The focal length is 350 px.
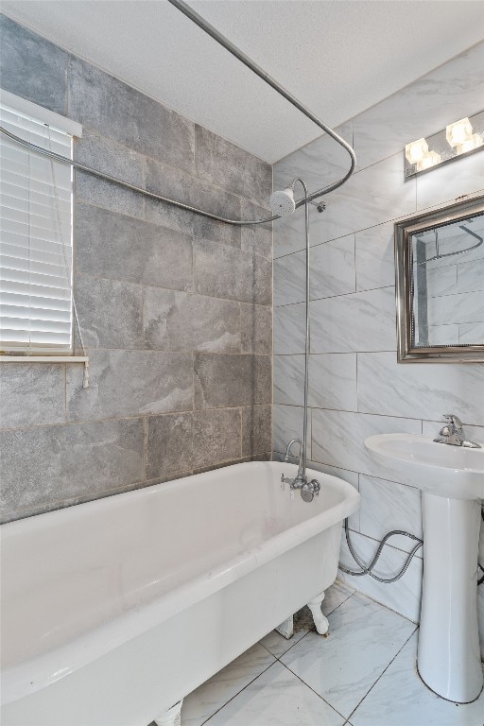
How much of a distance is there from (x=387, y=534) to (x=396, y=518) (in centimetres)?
9

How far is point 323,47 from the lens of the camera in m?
1.46

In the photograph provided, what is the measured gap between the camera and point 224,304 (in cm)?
203

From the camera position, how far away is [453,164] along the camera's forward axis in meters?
1.50

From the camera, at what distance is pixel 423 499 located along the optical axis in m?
1.36

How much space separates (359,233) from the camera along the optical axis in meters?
1.83

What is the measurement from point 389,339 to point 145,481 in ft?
4.46

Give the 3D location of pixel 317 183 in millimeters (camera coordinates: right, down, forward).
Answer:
(433, -1031, 2031)

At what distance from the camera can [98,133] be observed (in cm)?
156

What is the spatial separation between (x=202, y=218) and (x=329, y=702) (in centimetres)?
216

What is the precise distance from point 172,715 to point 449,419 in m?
1.38

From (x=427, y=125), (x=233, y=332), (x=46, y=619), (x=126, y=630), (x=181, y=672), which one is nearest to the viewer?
(x=126, y=630)

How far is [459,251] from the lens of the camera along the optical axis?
1.49 metres

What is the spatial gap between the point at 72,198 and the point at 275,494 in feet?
5.68

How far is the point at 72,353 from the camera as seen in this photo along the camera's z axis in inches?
58.6

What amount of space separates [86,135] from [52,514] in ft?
5.16

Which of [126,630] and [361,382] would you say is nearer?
[126,630]

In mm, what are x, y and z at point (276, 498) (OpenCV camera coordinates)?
(187, 736, 1914)

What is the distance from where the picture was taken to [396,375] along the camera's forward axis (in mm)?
1676

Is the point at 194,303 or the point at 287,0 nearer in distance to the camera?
the point at 287,0

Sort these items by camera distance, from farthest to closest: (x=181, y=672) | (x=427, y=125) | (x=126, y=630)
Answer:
1. (x=427, y=125)
2. (x=181, y=672)
3. (x=126, y=630)

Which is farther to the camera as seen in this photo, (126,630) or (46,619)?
(46,619)

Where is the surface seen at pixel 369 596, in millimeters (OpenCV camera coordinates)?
(639, 1171, 1772)
